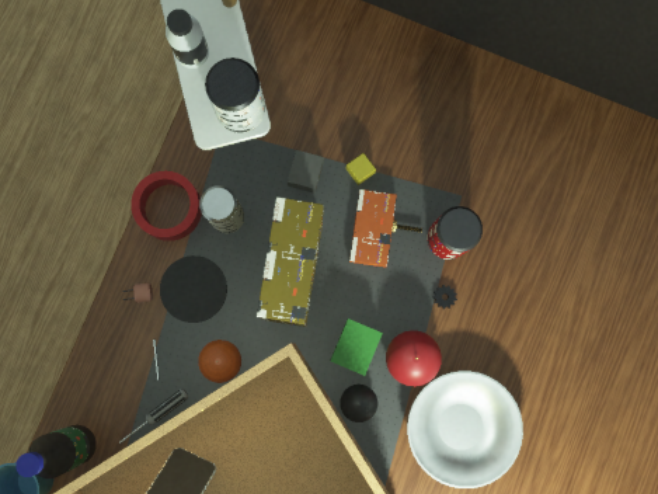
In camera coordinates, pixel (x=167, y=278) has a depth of 1.39 m.
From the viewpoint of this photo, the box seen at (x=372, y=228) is 1.38 m away.
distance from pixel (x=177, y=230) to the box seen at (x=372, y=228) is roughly 0.30 m
